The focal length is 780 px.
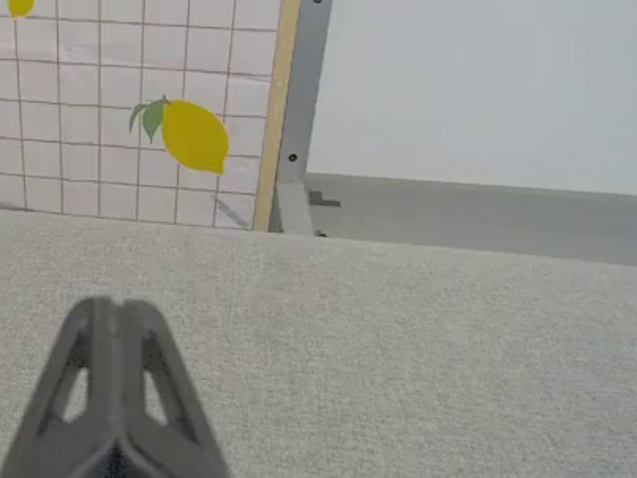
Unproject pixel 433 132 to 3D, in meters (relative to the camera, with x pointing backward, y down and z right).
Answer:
(-1.140, -0.142, 0.148)

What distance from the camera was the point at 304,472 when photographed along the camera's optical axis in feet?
0.954

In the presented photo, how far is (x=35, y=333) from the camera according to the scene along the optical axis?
330 mm

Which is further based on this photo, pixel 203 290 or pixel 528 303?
pixel 528 303

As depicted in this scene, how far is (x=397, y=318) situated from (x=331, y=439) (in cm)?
9.7

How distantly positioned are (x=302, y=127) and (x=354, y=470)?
0.842m

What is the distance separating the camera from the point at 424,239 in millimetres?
1212

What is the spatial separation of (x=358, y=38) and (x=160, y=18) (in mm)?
303

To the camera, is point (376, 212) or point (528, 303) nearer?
point (528, 303)

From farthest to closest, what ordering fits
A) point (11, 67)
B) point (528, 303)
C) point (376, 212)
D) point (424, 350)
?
point (376, 212) > point (11, 67) > point (528, 303) > point (424, 350)

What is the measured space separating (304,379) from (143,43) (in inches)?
24.59

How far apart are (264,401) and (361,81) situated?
82.3 cm

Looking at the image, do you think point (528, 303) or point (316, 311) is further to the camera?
point (528, 303)

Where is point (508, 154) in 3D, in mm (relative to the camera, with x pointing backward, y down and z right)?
(-1164, -112, 243)

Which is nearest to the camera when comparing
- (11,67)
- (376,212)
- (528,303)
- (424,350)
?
(424,350)

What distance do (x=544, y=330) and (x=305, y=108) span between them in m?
0.732

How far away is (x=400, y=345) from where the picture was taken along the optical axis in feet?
1.216

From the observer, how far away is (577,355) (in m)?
0.390

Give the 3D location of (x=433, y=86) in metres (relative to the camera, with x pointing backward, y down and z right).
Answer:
(-1.105, -0.198, 0.143)

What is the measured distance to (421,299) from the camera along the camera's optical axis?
412 millimetres

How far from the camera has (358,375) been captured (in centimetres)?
34.4

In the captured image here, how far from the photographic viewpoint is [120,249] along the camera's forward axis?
41.0 cm

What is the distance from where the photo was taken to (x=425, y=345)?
37.4 cm
